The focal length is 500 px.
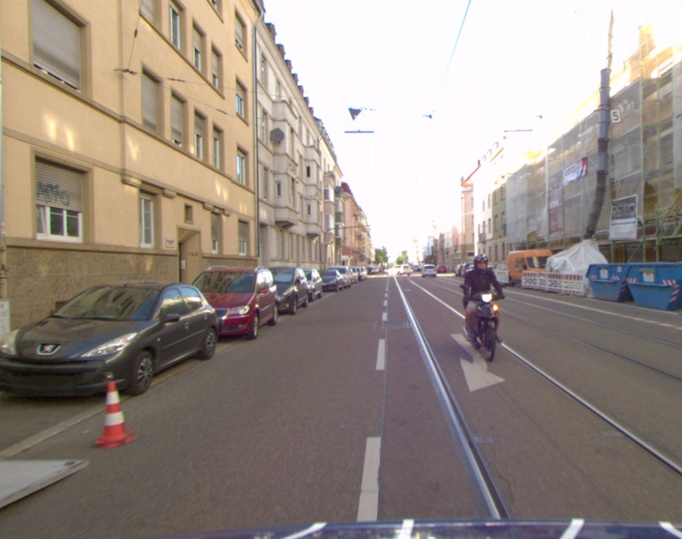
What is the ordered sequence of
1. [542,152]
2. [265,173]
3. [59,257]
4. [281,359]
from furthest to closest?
[542,152] → [265,173] → [59,257] → [281,359]

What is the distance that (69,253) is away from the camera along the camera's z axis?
39.1 ft

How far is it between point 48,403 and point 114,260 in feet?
26.5

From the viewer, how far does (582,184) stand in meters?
26.8

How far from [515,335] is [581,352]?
2.24 m

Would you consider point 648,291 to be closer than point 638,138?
Yes

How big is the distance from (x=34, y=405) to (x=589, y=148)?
27285 mm

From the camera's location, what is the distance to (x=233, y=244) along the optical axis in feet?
77.1

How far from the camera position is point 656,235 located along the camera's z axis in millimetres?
18951

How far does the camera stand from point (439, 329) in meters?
12.3

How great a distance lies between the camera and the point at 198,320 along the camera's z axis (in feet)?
29.3

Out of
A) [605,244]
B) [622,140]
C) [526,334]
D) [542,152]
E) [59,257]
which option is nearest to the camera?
[526,334]

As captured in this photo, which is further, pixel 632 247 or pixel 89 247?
pixel 632 247

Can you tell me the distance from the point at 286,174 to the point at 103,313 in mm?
25214

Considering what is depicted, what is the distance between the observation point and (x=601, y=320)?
13.0 m

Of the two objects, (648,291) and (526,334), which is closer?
(526,334)

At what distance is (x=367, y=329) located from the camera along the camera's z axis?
1314 cm

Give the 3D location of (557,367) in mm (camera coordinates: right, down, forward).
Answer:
(3393, 1521, 7352)

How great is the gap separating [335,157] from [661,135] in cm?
4556

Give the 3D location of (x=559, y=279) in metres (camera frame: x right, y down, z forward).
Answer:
(10.99, 0.50, 23.63)

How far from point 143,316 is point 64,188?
199 inches

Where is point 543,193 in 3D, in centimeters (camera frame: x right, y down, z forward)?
(1723, -633, 4013)

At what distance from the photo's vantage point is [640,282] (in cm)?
1612
